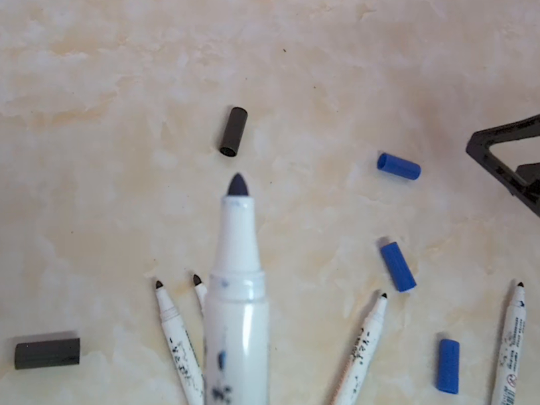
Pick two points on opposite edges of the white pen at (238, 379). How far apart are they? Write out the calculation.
True size: about 1.1 cm
Opposite edges: (205, 379), (267, 379)
Apparent size = 267 - 205 = 62 px
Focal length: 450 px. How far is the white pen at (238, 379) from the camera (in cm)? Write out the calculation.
Distance from the camera = focal length * true size / apparent size = 450 * 1.1 / 62 = 8.0 cm
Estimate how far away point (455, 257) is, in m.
0.370
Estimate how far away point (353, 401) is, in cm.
29.3
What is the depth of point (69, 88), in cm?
31.3
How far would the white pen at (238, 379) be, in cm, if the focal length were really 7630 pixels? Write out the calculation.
Distance from the camera = focal length * true size / apparent size = 7630 * 1.1 / 62 = 135.4 cm
